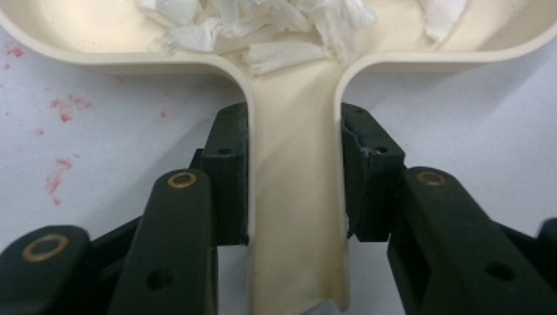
Tell me the distance from the viewpoint to the dustpan handle at (296, 196). In centimetres, please. Tell me briefly.
It's about 9.2 cm away.
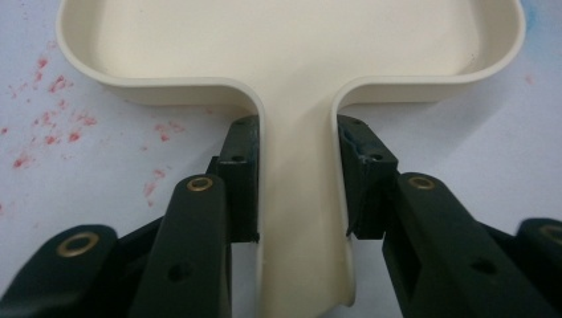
Tell me the distance from the viewpoint to pixel (130, 122). In centimetres, please. Tell me briefly.
It's about 12.3 cm away.
